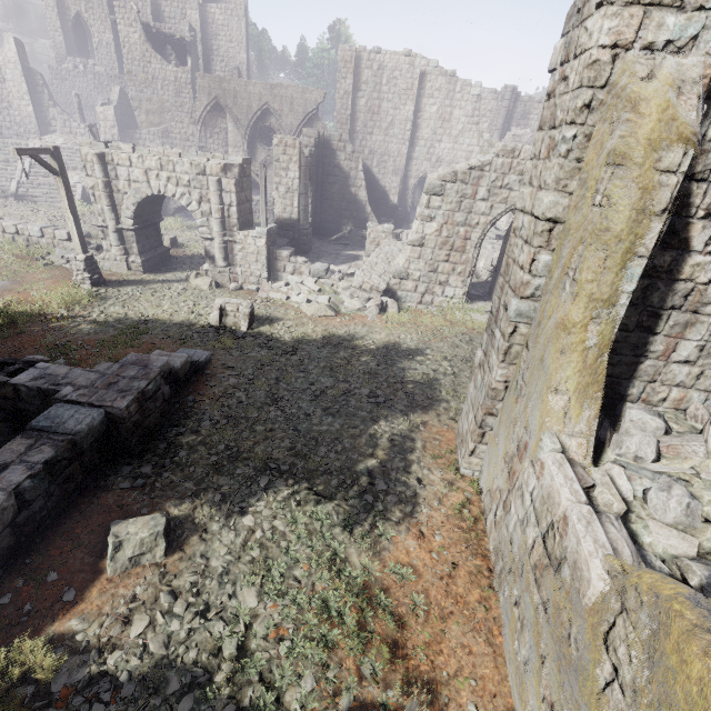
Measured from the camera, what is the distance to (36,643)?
3969 mm

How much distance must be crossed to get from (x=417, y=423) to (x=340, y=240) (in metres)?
17.6

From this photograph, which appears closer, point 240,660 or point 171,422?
point 240,660

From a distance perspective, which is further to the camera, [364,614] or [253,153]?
[253,153]

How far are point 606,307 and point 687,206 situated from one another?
205 cm

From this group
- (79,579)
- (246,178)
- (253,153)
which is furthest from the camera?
(253,153)

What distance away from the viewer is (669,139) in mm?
3443

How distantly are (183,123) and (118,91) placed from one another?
6.37 metres

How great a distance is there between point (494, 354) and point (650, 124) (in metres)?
3.42

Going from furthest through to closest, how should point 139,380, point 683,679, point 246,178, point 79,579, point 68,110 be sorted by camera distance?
1. point 68,110
2. point 246,178
3. point 139,380
4. point 79,579
5. point 683,679

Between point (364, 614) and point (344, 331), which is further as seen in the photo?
point (344, 331)

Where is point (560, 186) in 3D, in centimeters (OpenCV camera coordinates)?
(261, -216, 453)

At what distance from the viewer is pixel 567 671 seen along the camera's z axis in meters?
3.09

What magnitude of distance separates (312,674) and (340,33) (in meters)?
78.1

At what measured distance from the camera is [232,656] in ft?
13.4

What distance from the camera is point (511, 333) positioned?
18.0ft

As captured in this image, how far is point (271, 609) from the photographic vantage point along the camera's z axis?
458 cm

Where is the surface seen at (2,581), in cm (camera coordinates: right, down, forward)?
(-456, 292, 459)

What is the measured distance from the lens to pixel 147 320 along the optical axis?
12094mm

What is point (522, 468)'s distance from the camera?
491 centimetres

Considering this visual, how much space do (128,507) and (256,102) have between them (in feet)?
109

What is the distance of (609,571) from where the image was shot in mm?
2805

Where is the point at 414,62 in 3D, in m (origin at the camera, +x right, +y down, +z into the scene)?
(4.50, -22.18, 26.94)
